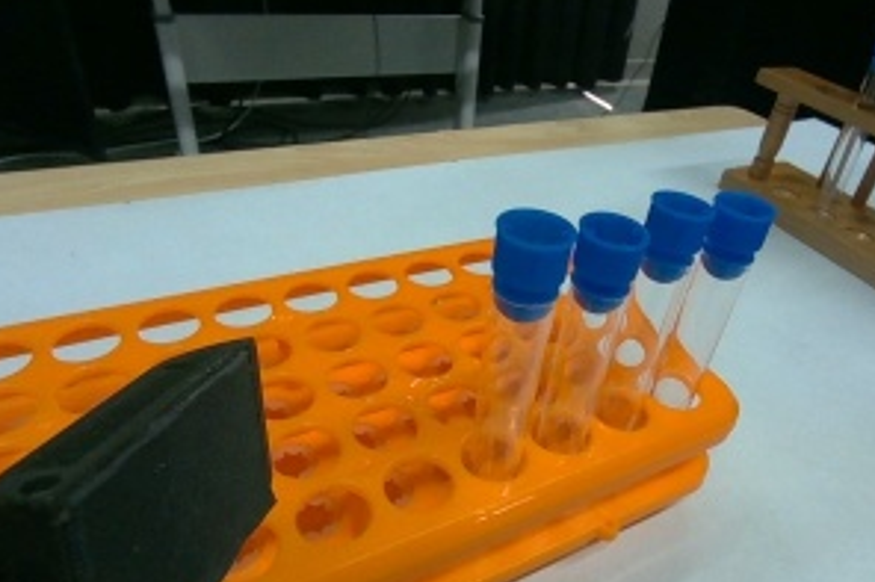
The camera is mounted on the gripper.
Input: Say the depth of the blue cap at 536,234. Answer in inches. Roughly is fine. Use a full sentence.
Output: The blue cap at 536,234 lies at roughly 5 in from the camera.
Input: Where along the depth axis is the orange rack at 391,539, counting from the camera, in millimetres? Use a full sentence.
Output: The orange rack at 391,539 sits 152 mm from the camera.
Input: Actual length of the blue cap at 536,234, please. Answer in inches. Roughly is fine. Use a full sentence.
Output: Along its longest axis, the blue cap at 536,234 measures 1 in.
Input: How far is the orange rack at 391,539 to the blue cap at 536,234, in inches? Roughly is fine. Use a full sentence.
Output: The Euclidean distance from the orange rack at 391,539 to the blue cap at 536,234 measures 3 in.
